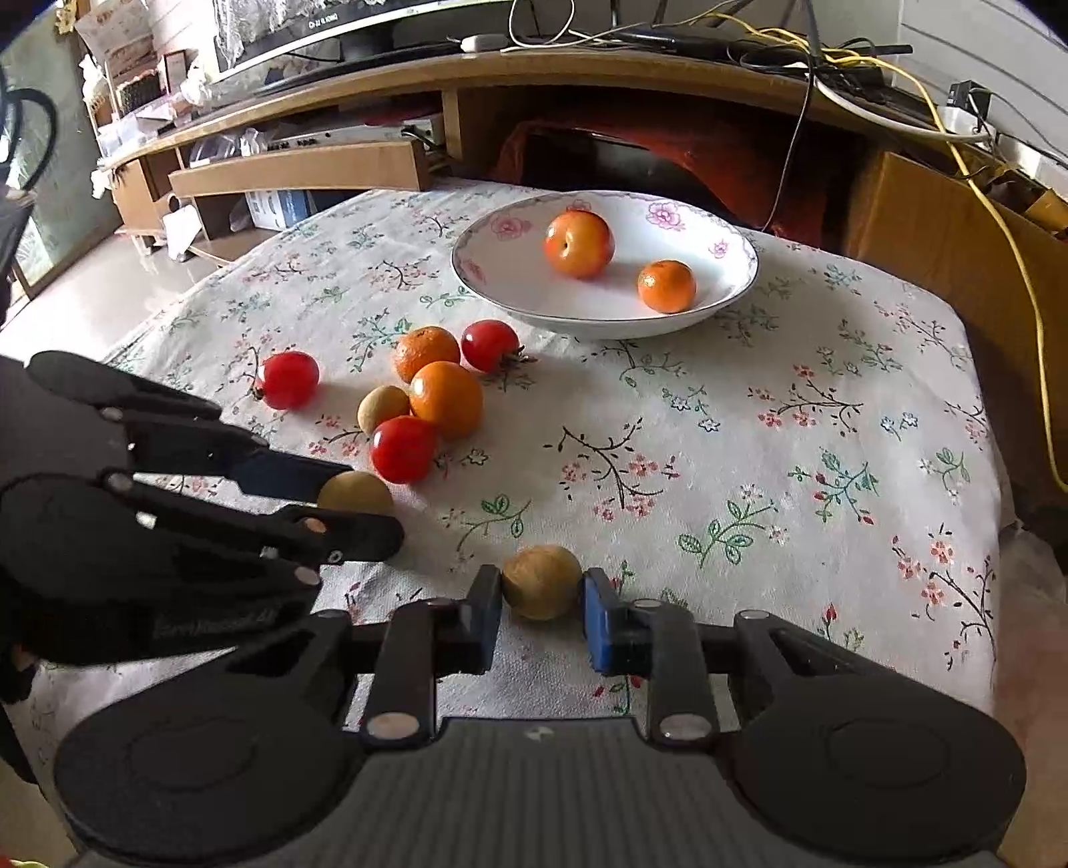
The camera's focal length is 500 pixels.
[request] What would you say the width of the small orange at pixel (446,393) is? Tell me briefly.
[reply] About 3.5 centimeters across.
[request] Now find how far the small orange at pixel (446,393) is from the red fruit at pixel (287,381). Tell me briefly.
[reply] Somewhere around 9.6 centimeters.
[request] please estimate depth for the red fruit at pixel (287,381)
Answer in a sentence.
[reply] The depth is 23.3 centimeters.
